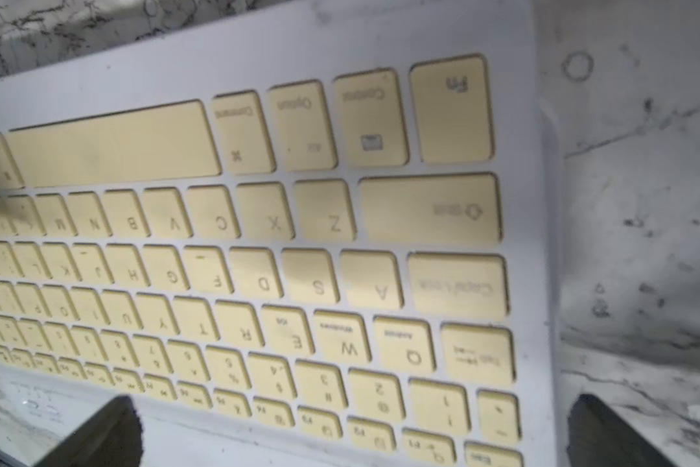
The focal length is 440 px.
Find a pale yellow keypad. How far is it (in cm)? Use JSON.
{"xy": [323, 203], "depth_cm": 10.2}
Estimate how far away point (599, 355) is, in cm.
10.8
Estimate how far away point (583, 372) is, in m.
0.111
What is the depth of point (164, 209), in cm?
12.2
